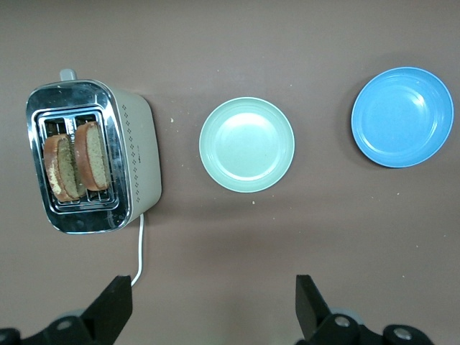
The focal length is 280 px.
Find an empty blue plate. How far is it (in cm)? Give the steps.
Location: (402, 116)
Endpoints: (402, 67), (402, 167)
Size in pixels = 167 - 67 = 100 px
Actual size: about 19.9 cm
Distance = focal length * actual size / size in pixels = 280 * 19.9 / 100 = 55.7 cm
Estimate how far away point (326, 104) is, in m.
0.581
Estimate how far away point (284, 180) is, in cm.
61.2
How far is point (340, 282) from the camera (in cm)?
64.0
